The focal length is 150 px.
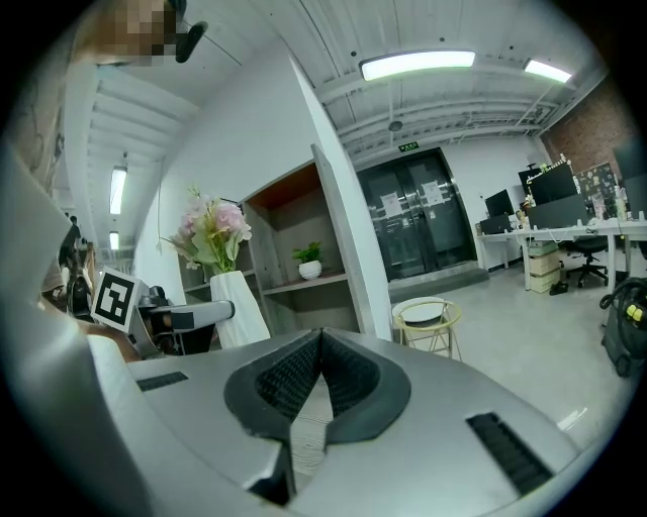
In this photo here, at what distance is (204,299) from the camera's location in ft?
2.459

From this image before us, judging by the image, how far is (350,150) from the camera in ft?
7.721

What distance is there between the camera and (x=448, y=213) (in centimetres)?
241.8

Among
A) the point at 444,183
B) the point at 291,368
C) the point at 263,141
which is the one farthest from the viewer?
the point at 444,183

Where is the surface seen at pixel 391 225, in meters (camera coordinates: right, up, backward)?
(1.358, 0.600, -2.829)

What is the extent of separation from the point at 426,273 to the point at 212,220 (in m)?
3.376

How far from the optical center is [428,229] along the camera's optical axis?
259.4 cm

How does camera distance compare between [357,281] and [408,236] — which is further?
[408,236]

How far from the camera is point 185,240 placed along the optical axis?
6.46 inches

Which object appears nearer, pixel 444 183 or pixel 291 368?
pixel 291 368

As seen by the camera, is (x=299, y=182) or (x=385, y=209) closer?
(x=299, y=182)

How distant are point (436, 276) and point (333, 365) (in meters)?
3.419

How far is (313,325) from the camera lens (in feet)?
1.658

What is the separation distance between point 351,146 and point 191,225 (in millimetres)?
2840

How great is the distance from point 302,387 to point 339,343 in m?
0.038

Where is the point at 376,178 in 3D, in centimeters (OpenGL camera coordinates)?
(109.0, 158.1, -280.8)

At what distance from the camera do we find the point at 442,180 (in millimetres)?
2378

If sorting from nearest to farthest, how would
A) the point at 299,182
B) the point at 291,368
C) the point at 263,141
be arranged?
the point at 291,368
the point at 299,182
the point at 263,141

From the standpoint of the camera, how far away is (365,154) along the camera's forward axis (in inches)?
95.62

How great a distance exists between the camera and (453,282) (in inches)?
97.35

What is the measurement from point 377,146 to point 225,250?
3.101 metres

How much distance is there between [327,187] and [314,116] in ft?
1.538

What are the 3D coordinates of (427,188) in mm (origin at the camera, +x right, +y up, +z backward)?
(2039, 1327, -2504)
